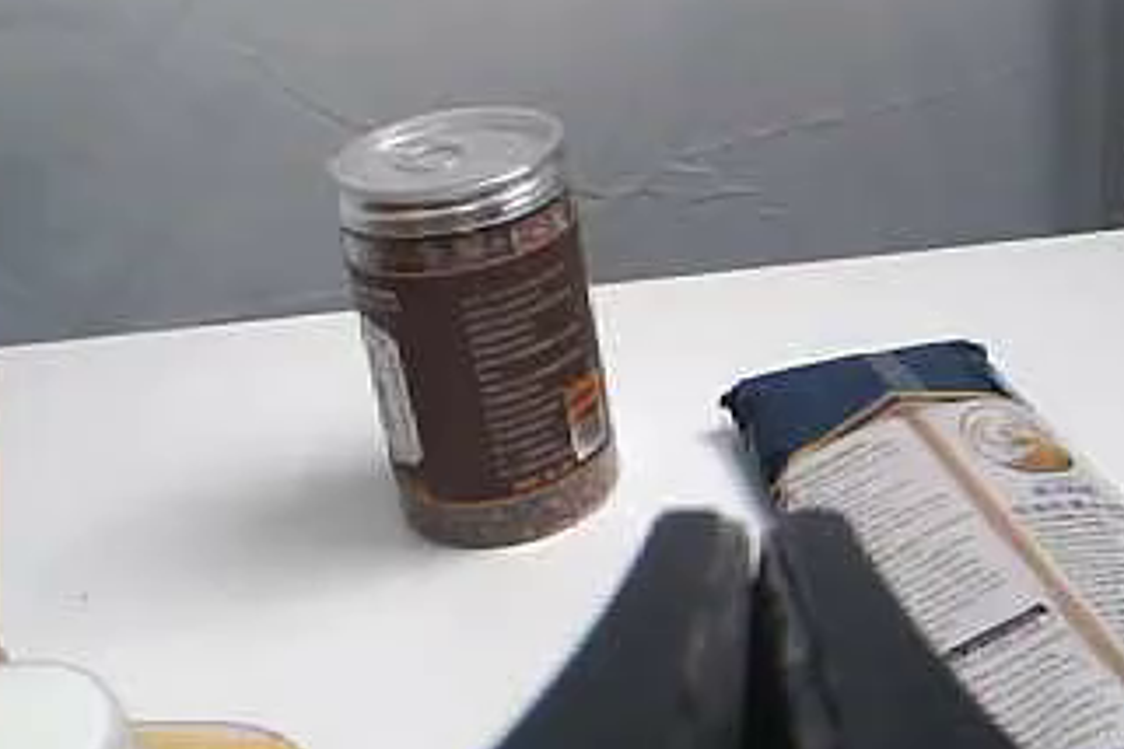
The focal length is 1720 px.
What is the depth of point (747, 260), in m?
0.99
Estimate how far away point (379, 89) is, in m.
0.95
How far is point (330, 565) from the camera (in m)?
0.54
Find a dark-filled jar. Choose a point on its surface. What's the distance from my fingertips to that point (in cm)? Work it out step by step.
Where the fingertips would meet: pixel (750, 723), depth ~ 12.0 cm
Dark-filled jar: pixel (463, 250), depth ~ 50.4 cm
Ahead = object depth - fingertip depth = 50.4 - 12.0 = 38.4 cm
Right of the fingertips ~ -7.9 cm
Down from the fingertips ~ -3.0 cm
Total distance = sqrt(ahead**2 + right**2 + down**2) = sqrt(38.4**2 + (-7.9)**2 + (-3.0)**2) = 39.3 cm
